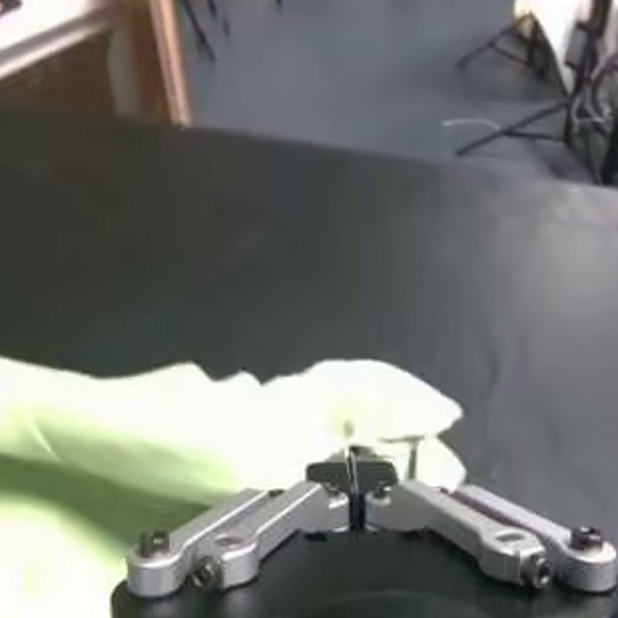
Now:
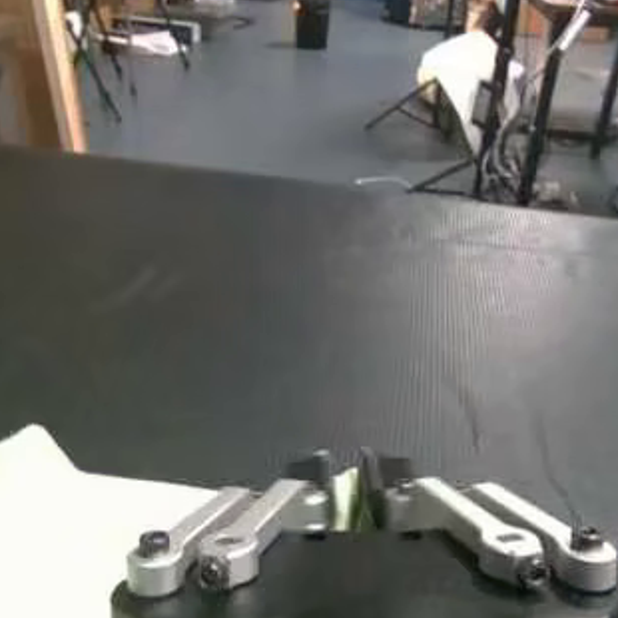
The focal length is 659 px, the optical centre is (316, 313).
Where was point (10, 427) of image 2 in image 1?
[162, 356]
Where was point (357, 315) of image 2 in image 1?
[421, 279]
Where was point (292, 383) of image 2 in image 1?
[365, 332]
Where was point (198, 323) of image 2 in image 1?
[294, 282]
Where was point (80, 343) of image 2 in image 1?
[207, 295]
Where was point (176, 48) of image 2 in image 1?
out of view
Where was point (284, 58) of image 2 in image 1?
out of view
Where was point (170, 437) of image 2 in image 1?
[275, 369]
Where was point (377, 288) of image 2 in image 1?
[439, 256]
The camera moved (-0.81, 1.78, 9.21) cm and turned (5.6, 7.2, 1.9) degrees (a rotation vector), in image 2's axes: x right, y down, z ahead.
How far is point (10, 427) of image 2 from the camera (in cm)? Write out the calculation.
Same point in image 1: (162, 356)
Lens distortion: small
Without the rotation = (162, 356) rotated by (-5.6, -7.2, -1.9) degrees = (72, 431)
Disparity in x = 72 - 10 = 62 px
Pixels from centre = 72 - 316 = -244 px
Depth = (focal length · move right - pixels from centre · move ahead) / disparity = (659 · (-0.81) - (-244) · 9.21) / 62 = (-533.79 - (-2247.24)) / 62 = 1713.45 / 62 = 27.6 cm
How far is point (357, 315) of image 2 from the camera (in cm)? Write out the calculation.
Same point in image 1: (421, 279)
Lens distortion: small
Without the rotation = (421, 279) rotated by (-5.6, -7.2, -1.9) degrees = (337, 341)
Disparity in y = 341 - 315 = 26 px
Pixels from centre = 341 - 313 = 28 px
Depth = (focal length · move down - pixels from centre · move ahead) / disparity = (659 · 1.78 - 28 · 9.21) / 26 = (1173.02 - 257.88) / 26 = 915.14 / 26 = 35.2 cm
